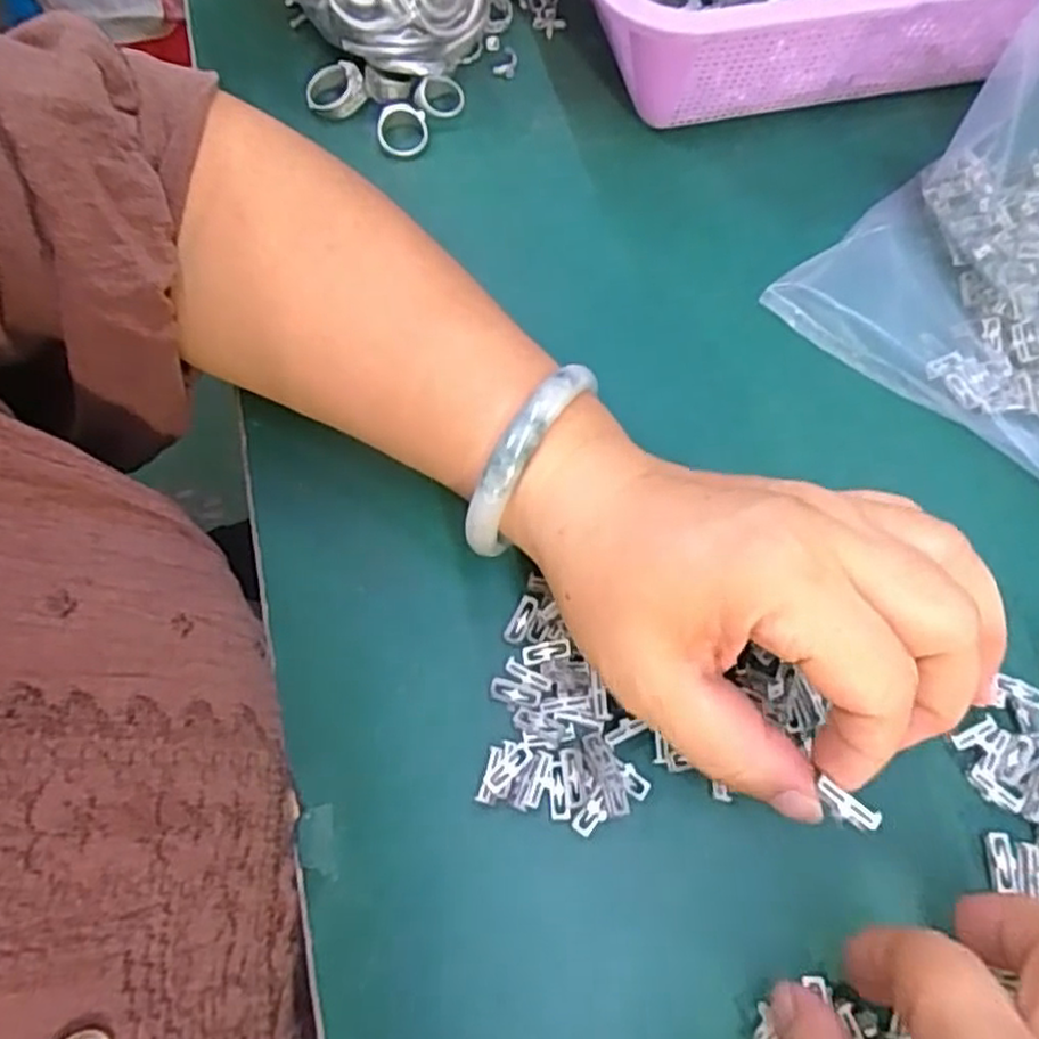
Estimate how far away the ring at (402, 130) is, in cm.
37.2
